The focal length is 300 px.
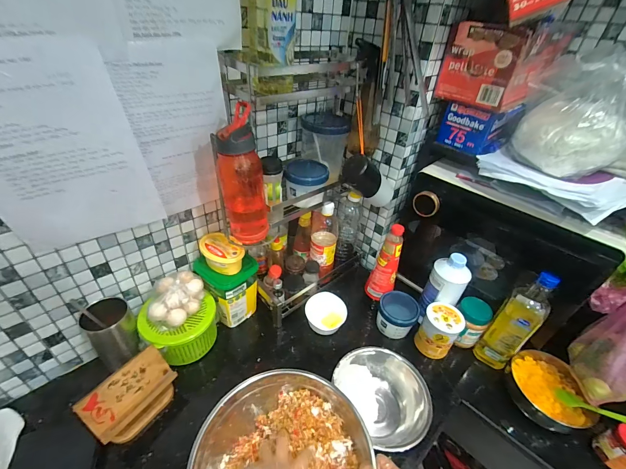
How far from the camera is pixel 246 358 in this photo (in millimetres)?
751

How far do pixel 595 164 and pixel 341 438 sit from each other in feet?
2.291

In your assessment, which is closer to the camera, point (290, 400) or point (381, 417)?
point (290, 400)

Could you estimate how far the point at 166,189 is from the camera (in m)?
0.565

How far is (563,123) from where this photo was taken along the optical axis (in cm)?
56.0

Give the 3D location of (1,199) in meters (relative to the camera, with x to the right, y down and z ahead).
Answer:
(-0.451, -0.051, 0.428)

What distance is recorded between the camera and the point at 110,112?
43.7 cm

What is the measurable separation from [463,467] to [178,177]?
49.08 inches

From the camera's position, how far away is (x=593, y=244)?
1.812 feet

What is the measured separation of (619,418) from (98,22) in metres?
1.091

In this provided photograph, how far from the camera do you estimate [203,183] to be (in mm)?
616

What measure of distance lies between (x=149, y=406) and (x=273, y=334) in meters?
0.317

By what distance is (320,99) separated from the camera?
0.776 metres

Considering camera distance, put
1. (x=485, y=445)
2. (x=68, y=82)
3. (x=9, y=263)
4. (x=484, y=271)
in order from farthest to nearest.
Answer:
(x=484, y=271) > (x=485, y=445) > (x=9, y=263) > (x=68, y=82)

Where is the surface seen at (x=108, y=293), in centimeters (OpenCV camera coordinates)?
(-43.3, 12.4, 62.5)

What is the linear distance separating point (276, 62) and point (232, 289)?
1.580ft

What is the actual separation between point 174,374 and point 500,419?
756 millimetres

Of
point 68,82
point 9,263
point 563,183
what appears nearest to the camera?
point 68,82

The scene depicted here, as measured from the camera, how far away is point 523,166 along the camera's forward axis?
637 millimetres

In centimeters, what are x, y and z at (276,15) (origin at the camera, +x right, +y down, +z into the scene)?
(-5.9, -36.1, 48.7)

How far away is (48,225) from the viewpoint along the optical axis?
48.5cm

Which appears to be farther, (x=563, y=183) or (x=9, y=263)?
(x=563, y=183)

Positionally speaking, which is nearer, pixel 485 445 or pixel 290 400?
pixel 290 400
